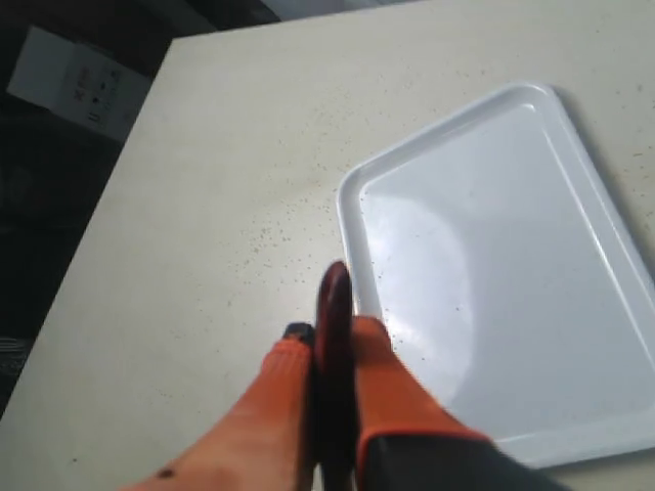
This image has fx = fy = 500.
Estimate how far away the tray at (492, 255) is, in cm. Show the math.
Actual size ~ 25.9 cm
Opposite edges: (421, 131), (587, 458)
Size in pixels = sqrt((587 - 421)**2 + (458 - 131)**2) = 367 px
Depth = focal length * actual size / size in pixels = 500 * 25.9 / 367 = 35.3 cm
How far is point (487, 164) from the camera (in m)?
0.387
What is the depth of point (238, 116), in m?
0.618
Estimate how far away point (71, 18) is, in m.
1.501
